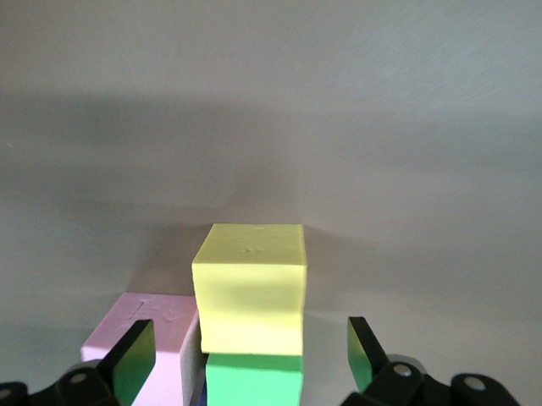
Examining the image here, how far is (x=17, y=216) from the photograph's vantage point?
0.238m

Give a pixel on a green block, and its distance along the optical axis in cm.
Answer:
(254,375), 18.7 cm

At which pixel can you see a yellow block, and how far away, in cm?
(251, 287), 17.1 cm

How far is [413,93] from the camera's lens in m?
0.200

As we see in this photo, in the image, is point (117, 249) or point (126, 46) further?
point (117, 249)

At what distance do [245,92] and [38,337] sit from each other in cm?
26.4

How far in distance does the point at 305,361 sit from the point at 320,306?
0.055m

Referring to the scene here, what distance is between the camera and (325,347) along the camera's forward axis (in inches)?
10.35

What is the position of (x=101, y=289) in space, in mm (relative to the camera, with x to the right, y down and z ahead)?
(-134, 67, 255)

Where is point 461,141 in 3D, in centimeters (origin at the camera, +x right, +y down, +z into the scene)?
(12.0, -4.0, 20.8)

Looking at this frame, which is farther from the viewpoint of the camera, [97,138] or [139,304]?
[139,304]

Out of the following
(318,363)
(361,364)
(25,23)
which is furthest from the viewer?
(318,363)

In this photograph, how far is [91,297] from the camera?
25.8 centimetres

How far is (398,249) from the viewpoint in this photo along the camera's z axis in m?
0.233

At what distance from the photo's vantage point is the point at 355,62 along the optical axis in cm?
19.6

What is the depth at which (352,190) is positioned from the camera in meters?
0.220

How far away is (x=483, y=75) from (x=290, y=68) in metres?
0.116

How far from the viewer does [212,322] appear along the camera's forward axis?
18.0cm

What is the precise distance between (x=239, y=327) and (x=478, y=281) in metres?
0.179
